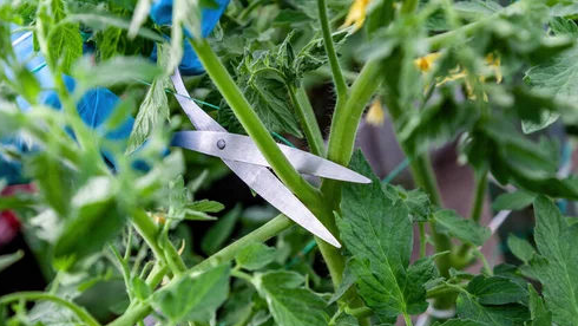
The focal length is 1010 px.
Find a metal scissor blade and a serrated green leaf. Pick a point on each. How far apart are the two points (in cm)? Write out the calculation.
Metal scissor blade: at (256, 157), depth ~ 49.6 cm
Serrated green leaf: at (381, 248), depth ~ 47.4 cm
Difference across the image ~ 7.3 cm
Depth difference = 49.6 - 47.4 = 2.2 cm
Straight-line distance = sqrt(difference across the image**2 + depth difference**2) = sqrt(7.3**2 + 2.2**2) = 7.6 cm
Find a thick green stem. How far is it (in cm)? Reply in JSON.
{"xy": [255, 125], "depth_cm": 45.0}
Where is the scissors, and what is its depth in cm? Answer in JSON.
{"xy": [257, 164], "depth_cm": 50.0}
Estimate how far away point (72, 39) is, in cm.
45.2
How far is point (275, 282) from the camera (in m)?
0.407
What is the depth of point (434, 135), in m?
0.355
